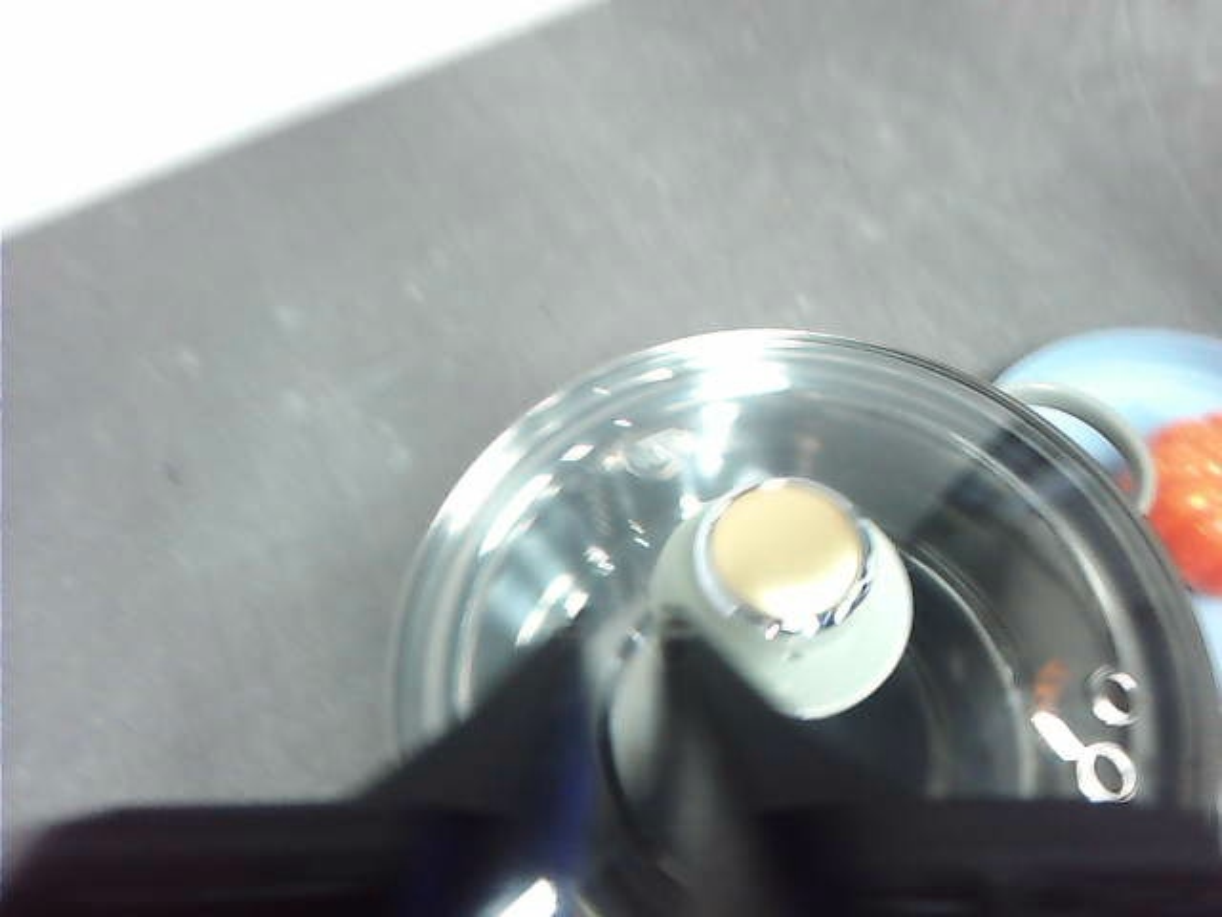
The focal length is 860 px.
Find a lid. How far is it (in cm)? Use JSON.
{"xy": [1041, 669], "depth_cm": 30.4}
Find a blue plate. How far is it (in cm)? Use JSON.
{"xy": [1159, 377], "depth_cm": 46.3}
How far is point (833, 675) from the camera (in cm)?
22.7
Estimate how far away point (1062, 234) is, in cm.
52.9
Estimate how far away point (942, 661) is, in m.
0.349
